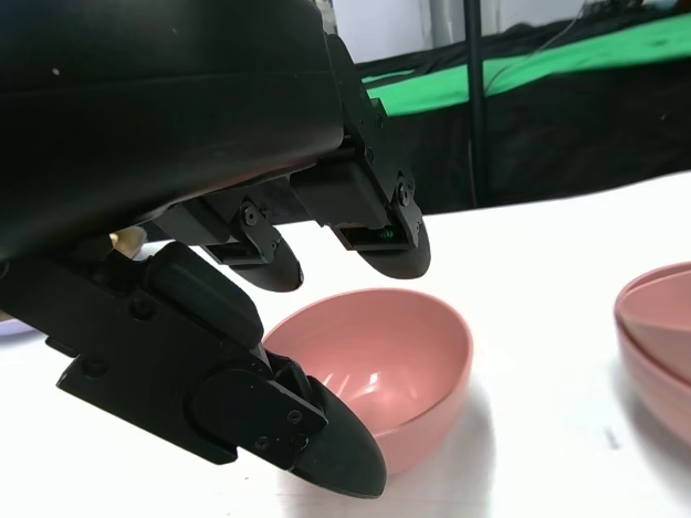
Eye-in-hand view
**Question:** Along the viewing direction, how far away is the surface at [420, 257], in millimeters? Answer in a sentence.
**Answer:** The estimated depth of the surface at [420, 257] from the camera is 143 mm.

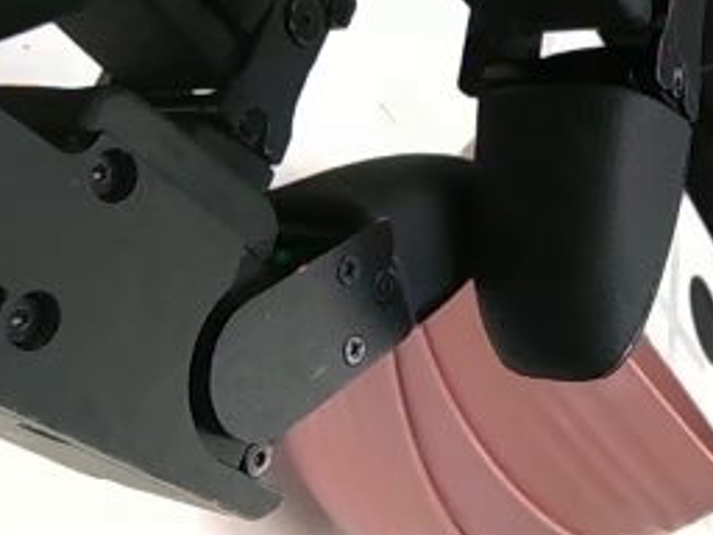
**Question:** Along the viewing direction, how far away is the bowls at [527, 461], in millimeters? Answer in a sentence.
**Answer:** The estimated depth of the bowls at [527, 461] from the camera is 254 mm.

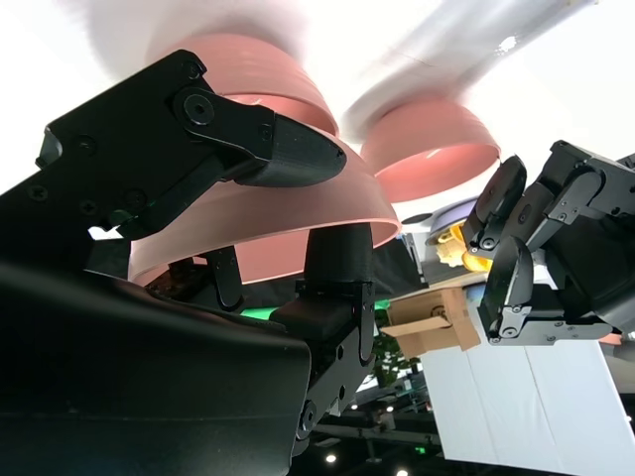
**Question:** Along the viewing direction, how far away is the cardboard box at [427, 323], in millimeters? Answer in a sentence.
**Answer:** The estimated depth of the cardboard box at [427, 323] from the camera is 2079 mm.

